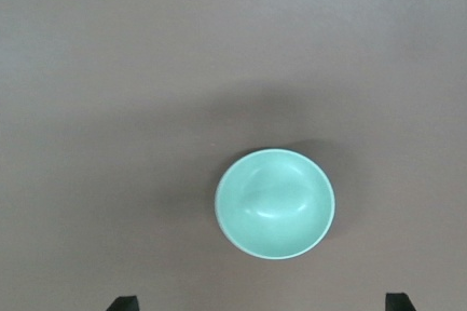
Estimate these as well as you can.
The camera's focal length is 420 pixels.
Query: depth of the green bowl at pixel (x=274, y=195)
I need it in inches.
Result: 20.3 in
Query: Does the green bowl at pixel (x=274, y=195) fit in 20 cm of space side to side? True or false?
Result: True
